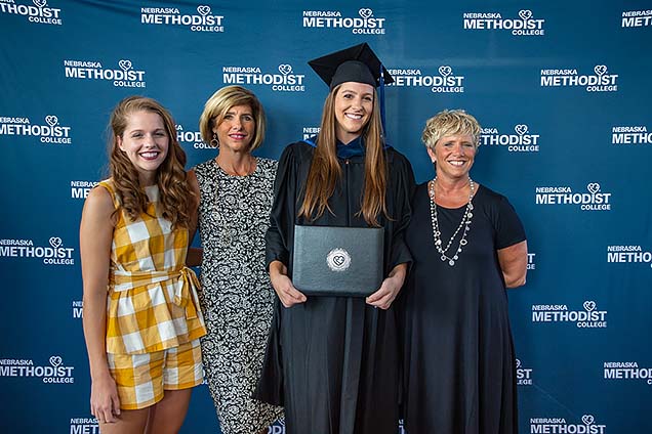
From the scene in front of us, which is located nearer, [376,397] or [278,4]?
[376,397]

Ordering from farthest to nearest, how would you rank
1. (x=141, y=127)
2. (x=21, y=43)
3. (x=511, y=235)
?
(x=21, y=43) → (x=511, y=235) → (x=141, y=127)

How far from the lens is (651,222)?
2.54 metres

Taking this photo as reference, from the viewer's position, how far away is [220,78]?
2.49 metres

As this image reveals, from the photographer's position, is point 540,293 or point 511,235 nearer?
point 511,235

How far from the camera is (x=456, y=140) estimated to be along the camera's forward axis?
189 centimetres

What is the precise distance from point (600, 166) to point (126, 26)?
2554 millimetres

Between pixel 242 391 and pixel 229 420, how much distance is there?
0.13 metres

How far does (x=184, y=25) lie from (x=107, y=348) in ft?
5.46

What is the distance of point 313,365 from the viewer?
1.76 m

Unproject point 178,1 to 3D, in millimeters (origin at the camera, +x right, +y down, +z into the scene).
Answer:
(-747, -1096, 2441)

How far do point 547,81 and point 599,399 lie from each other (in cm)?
173

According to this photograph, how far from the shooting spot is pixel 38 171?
2492 millimetres

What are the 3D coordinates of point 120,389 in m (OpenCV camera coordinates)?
(-0.68, 0.57, 1.59)

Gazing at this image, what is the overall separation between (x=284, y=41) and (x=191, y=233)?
119 centimetres

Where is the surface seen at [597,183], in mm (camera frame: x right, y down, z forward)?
(1427, -175, 2531)

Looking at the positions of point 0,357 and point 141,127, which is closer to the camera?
point 141,127

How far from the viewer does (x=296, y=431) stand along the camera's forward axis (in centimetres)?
180

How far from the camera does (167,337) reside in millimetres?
1627

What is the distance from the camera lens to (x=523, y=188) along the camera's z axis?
8.32ft

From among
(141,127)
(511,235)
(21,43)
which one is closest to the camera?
(141,127)

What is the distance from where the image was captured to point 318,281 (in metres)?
1.64

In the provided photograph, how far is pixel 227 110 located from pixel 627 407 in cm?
261
